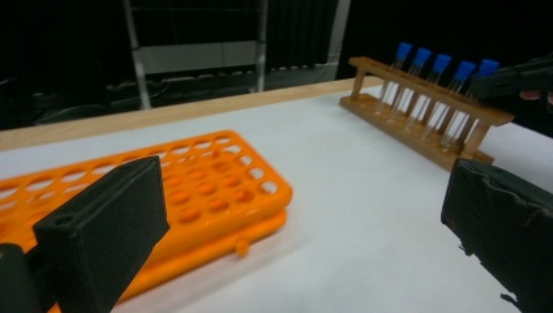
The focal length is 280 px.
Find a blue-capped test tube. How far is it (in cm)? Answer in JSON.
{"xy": [403, 48], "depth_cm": 40.6}
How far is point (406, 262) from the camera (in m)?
0.248
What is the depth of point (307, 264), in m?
0.238
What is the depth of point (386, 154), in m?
0.393
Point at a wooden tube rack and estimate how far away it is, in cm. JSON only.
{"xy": [483, 116], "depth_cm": 32.3}
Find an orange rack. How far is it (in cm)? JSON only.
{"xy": [227, 193], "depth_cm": 23.2}
